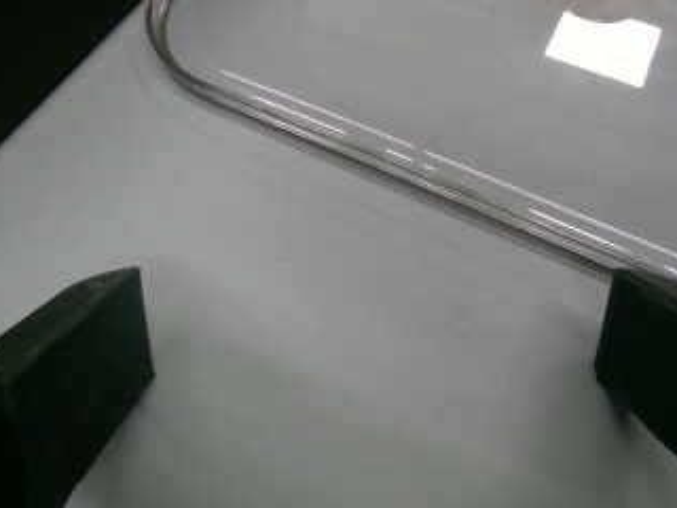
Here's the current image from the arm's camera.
pixel (589,390) or pixel (333,106) in front: pixel (589,390)
more distant of pixel (24,441) / pixel (172,212): pixel (172,212)
pixel (142,248) camera depth (millimetres): 145
